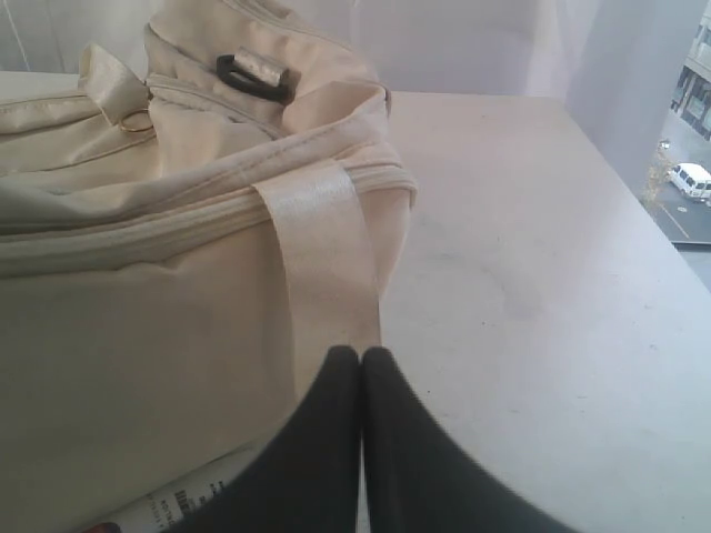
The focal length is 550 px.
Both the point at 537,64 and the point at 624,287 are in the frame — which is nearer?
the point at 624,287

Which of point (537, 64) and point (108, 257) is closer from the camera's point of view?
point (108, 257)

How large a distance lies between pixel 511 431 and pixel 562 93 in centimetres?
59.3

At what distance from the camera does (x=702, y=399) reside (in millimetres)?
320

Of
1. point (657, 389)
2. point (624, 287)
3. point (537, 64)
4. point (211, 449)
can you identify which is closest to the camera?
point (211, 449)

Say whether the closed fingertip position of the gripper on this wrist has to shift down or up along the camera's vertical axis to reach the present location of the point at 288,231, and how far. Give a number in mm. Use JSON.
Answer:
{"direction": "up", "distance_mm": 38}

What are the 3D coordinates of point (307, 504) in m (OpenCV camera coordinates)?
(-0.005, 0.031, 0.064)

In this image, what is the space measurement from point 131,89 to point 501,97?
462 mm

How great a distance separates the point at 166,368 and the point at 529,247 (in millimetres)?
311

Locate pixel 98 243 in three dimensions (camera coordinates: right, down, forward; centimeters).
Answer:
(-8.8, 0.1, 19.0)

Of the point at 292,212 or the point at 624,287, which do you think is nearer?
the point at 292,212

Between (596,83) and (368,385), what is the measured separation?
768 millimetres

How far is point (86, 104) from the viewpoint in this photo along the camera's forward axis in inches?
17.45

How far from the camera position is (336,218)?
20.6cm

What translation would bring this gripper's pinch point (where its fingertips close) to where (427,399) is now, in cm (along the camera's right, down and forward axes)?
(4.0, 5.6, 19.3)

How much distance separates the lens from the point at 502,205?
1.599 feet

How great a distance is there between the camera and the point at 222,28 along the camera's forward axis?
358 millimetres

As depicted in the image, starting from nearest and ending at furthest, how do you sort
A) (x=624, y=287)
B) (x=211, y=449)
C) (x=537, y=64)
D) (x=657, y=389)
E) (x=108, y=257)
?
(x=108, y=257), (x=211, y=449), (x=657, y=389), (x=624, y=287), (x=537, y=64)

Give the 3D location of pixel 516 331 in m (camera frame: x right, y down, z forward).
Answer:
(0.107, 0.059, 0.361)

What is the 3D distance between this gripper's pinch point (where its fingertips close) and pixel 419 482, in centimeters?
5.1

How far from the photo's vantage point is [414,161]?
1.803 ft

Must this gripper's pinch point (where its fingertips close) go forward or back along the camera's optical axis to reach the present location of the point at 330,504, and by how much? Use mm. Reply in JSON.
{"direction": "back", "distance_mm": 55}

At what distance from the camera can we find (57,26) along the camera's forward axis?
0.71 metres

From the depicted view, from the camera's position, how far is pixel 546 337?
357 millimetres

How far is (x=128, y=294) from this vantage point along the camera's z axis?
19.9 cm

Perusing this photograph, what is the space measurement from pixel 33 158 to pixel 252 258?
28.6 centimetres

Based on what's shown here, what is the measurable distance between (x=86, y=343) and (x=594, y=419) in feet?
0.86
